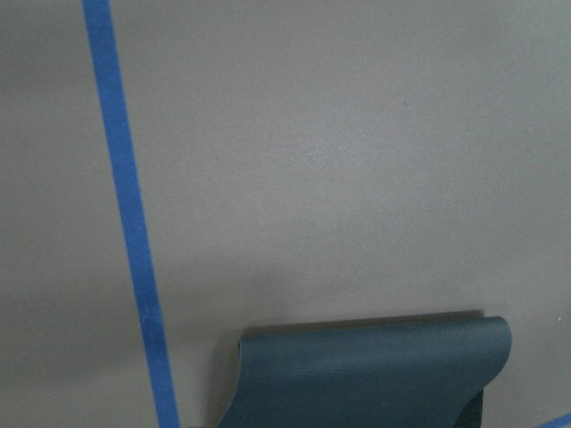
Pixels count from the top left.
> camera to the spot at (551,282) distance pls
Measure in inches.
11.5 in
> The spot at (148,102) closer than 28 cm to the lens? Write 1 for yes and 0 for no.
1
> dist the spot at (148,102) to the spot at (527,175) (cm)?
23.4 cm
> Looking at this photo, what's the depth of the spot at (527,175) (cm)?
26.6 cm
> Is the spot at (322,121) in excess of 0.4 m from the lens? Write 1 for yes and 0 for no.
0
